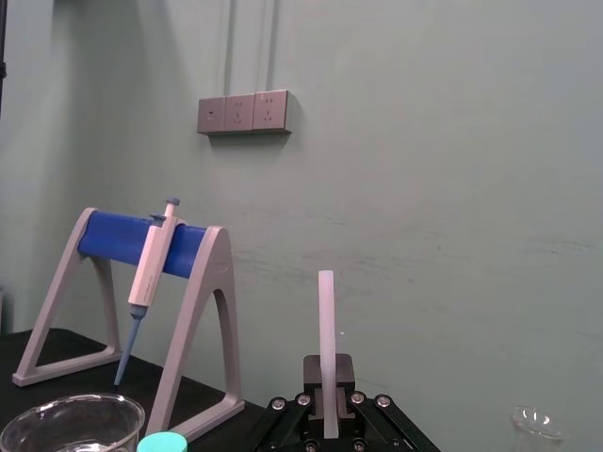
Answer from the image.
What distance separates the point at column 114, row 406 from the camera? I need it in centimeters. 32.3 centimetres
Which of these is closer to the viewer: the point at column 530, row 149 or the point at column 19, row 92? The point at column 530, row 149
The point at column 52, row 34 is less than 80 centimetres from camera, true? No
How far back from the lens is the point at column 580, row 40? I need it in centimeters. 58.7 centimetres
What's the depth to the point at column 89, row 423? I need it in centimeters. 31.8 centimetres
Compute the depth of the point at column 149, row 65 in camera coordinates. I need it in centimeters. 107.8 centimetres
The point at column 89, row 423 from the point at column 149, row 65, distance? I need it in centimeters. 103.8 centimetres
